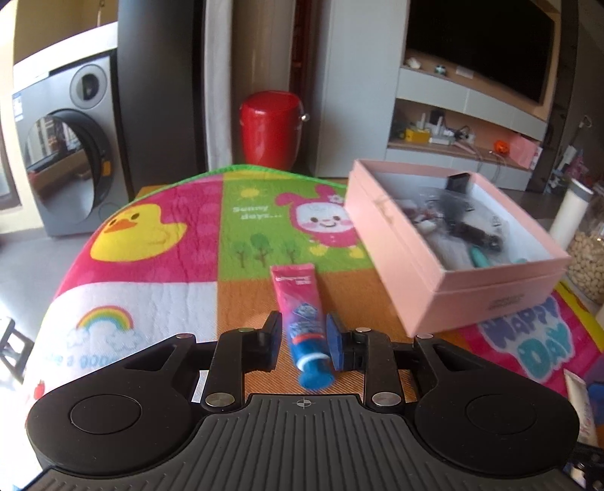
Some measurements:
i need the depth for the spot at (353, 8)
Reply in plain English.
Maybe 109.6 centimetres.

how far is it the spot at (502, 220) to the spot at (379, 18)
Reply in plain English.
I get 150.6 centimetres.

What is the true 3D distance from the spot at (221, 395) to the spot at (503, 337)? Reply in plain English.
My estimate is 25.0 centimetres.

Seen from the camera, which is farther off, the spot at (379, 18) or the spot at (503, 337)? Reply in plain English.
That's the spot at (379, 18).

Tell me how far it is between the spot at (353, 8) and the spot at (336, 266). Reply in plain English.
I get 157.4 centimetres.

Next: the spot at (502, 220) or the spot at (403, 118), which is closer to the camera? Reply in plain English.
The spot at (502, 220), I think.

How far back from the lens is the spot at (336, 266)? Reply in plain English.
Estimated at 26.5 centimetres.

